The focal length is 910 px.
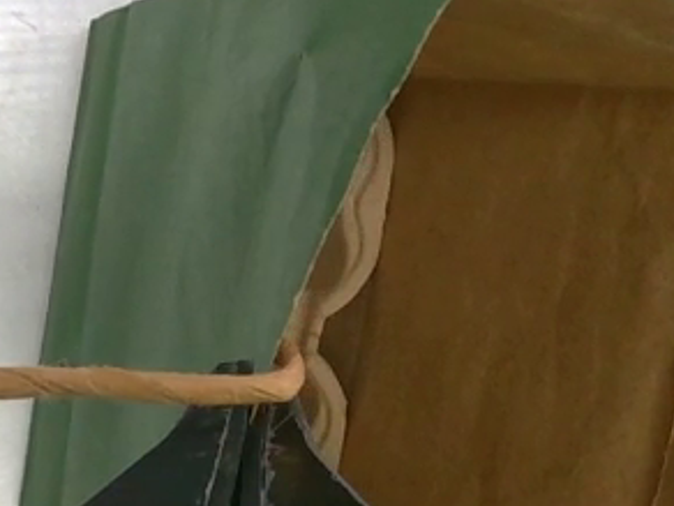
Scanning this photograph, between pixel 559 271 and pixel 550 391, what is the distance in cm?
3.4

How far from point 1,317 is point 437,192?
19.1 centimetres

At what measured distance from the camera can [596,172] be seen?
0.242 m

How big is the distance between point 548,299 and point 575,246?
0.058 feet

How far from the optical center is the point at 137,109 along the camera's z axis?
9.77 inches

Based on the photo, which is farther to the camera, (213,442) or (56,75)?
(56,75)

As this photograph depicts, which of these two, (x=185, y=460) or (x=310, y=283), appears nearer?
(x=185, y=460)

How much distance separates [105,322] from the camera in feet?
0.794

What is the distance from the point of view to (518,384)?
0.265 metres

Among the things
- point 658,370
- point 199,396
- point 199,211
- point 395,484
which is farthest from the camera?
point 395,484

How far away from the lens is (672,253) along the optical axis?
8.95 inches

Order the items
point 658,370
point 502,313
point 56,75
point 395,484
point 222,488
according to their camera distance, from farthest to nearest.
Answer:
point 56,75 > point 395,484 > point 502,313 > point 658,370 > point 222,488

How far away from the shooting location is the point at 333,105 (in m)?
0.143

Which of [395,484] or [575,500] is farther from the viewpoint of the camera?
[395,484]

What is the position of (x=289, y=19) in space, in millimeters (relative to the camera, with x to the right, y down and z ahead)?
(-9, -42, 167)

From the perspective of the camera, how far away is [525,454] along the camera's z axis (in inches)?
10.32

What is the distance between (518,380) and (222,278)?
0.412 feet

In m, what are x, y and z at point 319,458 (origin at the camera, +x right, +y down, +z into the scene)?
(-0.002, 0.023, 0.103)

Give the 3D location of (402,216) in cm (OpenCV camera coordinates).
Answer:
(2.2, -1.2, 30.5)

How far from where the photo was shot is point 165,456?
101 mm

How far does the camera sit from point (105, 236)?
0.837ft

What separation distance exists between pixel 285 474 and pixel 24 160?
11.83 inches

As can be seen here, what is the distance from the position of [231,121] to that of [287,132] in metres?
0.029
